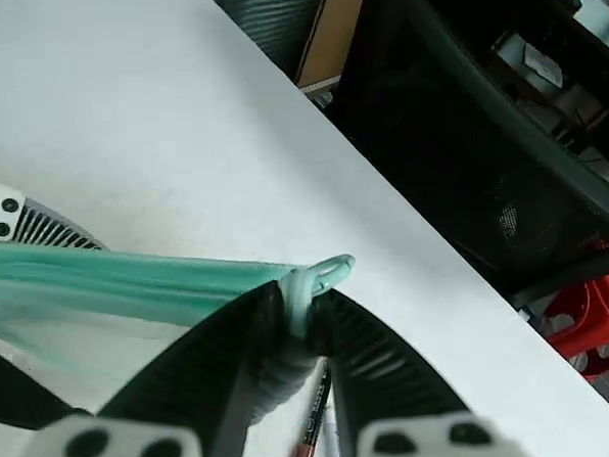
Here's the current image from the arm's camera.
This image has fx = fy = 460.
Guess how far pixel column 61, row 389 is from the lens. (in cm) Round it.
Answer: 33 cm.
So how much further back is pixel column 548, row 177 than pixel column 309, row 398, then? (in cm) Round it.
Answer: 6 cm.
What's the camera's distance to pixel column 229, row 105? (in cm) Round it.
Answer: 56 cm.
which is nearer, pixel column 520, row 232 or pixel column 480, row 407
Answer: Pixel column 480, row 407.
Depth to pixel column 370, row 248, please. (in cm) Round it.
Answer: 52 cm.
